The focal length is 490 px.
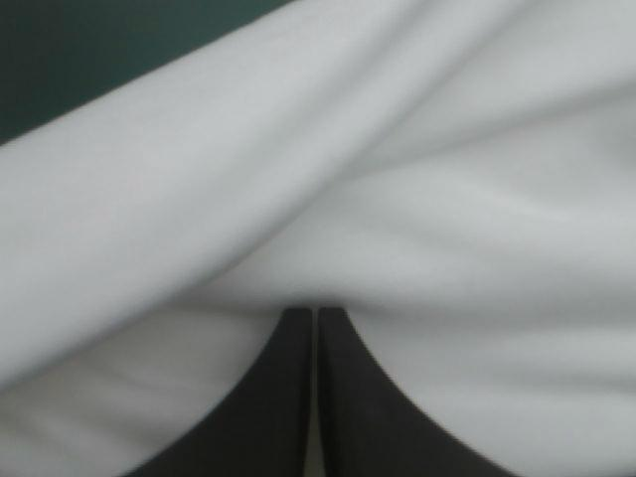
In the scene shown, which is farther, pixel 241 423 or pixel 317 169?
pixel 317 169

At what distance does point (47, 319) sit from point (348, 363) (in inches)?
2.78

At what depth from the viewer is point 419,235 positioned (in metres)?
0.126

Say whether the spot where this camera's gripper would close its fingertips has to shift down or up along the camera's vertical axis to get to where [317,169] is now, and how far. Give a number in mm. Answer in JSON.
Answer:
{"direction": "up", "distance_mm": 42}

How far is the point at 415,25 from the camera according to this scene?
4.72 inches

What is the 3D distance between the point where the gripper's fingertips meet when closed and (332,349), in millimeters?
26

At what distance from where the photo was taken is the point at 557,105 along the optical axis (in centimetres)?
12.4

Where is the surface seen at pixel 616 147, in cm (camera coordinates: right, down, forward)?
(7.9, -1.7, 12.9)

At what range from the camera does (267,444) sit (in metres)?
0.065

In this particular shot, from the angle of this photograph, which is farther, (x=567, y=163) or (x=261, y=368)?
(x=567, y=163)

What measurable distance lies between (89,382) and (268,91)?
8.7cm

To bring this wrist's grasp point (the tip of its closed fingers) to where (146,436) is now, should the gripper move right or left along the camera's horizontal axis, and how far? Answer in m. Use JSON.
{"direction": "left", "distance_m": 0.045}

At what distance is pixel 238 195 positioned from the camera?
118mm

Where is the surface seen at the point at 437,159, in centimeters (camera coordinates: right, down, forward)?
(3.2, -1.4, 12.7)

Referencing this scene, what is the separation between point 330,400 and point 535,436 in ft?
0.259

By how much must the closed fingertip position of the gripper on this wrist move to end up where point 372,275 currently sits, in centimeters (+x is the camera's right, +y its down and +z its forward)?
(1.3, -1.6, 0.4)

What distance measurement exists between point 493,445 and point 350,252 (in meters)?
0.066

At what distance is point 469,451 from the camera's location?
0.064m

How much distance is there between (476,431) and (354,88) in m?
0.097

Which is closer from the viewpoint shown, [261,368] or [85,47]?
[261,368]

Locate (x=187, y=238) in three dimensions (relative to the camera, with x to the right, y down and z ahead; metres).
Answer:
(-0.030, 0.006, 0.116)

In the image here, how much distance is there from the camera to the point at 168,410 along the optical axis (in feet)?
0.425

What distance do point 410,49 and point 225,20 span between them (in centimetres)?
5.2

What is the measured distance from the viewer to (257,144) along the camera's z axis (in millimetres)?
118

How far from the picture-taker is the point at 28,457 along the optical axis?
128 millimetres
